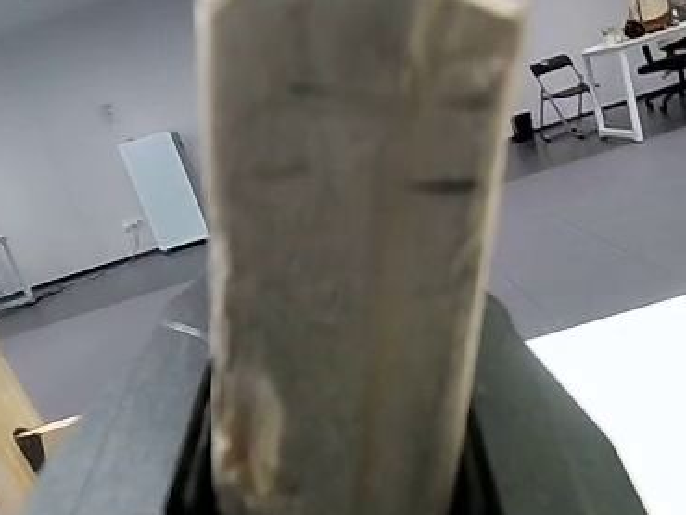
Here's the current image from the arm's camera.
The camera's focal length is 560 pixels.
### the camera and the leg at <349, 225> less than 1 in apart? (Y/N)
N

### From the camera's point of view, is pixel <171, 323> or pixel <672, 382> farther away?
pixel <672, 382>

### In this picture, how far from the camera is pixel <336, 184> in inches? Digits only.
2.2

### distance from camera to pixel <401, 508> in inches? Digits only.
2.5

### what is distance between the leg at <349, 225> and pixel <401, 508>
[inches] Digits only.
1.3

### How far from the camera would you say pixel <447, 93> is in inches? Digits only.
2.1

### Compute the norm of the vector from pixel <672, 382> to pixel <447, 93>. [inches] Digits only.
14.6

